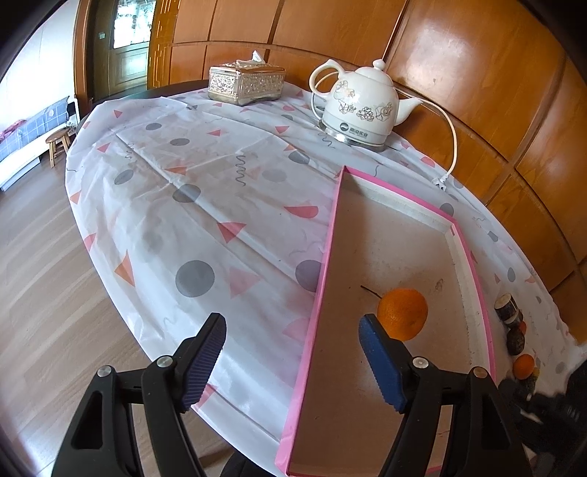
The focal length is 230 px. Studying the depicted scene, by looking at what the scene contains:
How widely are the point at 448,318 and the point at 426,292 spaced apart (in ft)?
0.127

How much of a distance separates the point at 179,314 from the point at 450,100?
0.618 metres

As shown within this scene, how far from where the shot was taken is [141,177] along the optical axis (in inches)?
8.34

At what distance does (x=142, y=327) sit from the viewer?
14.9cm

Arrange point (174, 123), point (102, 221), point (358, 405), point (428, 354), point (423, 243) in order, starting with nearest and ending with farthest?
1. point (358, 405)
2. point (428, 354)
3. point (102, 221)
4. point (423, 243)
5. point (174, 123)

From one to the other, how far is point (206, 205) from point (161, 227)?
0.050 metres

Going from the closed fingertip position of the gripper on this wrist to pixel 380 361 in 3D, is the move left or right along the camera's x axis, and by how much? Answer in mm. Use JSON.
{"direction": "right", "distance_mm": 37}

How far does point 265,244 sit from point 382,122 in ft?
1.158

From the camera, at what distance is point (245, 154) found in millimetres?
285

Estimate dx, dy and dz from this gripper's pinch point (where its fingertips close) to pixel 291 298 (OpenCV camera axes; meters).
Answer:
(0.000, -0.002, 0.036)

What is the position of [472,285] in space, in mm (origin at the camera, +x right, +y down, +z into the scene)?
(211, 35, 199)

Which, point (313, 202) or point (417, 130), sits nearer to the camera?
point (313, 202)

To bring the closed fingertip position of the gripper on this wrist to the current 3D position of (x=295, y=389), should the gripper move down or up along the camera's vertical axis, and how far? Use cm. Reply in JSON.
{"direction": "down", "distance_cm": 4.9}

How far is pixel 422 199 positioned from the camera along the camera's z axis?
0.319 m

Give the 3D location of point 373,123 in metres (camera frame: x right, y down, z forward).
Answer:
(0.155, -0.251, 0.355)

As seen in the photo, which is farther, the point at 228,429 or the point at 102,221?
the point at 102,221

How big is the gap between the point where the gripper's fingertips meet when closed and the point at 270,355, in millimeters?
35

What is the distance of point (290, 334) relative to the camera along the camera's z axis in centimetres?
15.0

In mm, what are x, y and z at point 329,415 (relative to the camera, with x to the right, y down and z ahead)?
(24, 103, 118)

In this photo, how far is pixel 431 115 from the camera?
1.234 feet

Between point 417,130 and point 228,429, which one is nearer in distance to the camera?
point 228,429

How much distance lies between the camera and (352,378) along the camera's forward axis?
137 mm

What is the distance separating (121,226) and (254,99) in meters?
0.450

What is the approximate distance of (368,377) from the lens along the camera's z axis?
0.455 ft

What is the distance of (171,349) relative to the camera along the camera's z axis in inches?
5.63

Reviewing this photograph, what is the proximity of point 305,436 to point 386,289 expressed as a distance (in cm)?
14.1

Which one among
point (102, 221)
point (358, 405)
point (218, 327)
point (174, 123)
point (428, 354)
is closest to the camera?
point (218, 327)
